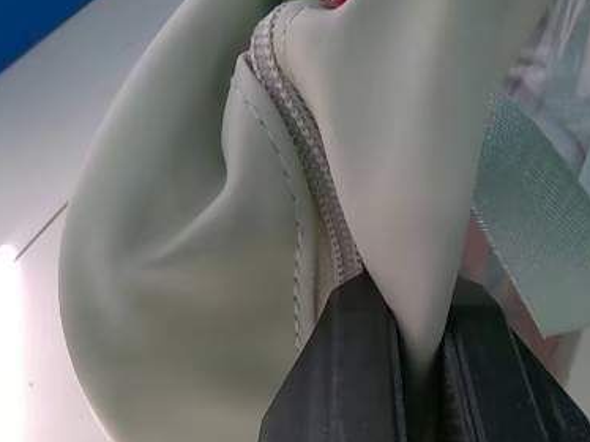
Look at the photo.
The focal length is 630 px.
estimated depth of the spot at pixel [213, 239] - 9.5 cm
estimated depth of the spot at pixel [248, 152] - 9.5 cm
estimated depth of the spot at pixel [38, 240] - 29.7 cm
estimated depth of the spot at pixel [284, 164] - 9.4 cm
